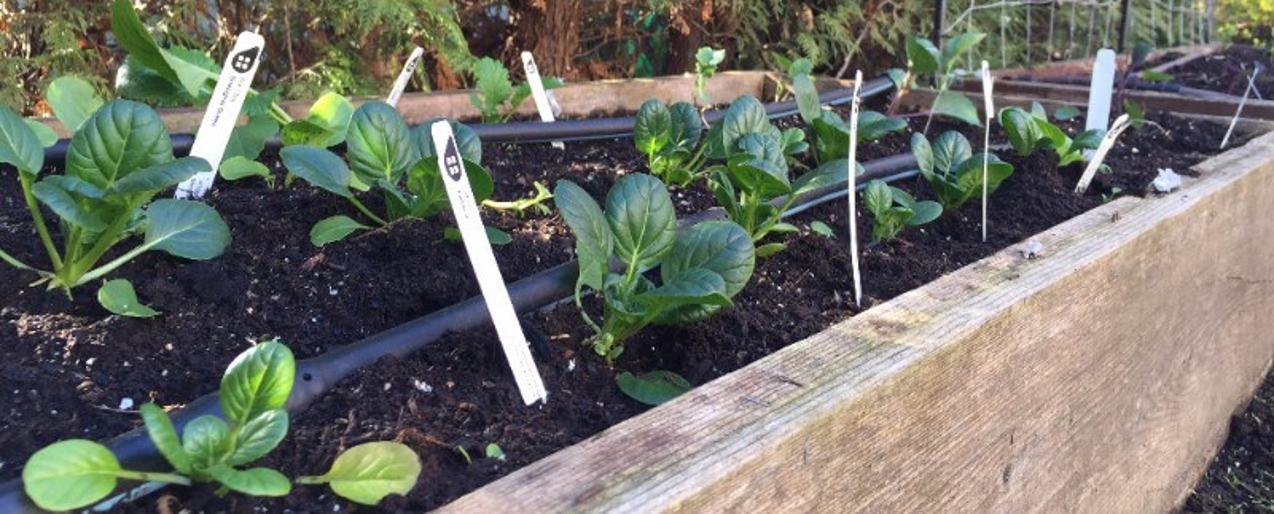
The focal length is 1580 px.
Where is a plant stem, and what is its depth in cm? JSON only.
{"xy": [39, 220], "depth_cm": 92.7}
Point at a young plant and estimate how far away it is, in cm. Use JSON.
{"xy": [644, 249], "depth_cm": 96.0}
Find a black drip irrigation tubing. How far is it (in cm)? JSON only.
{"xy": [542, 128], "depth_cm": 140.4}
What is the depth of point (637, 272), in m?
0.97
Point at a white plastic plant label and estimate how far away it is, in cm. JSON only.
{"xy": [488, 268], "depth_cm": 85.4}
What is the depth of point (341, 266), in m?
1.01
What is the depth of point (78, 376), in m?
0.85
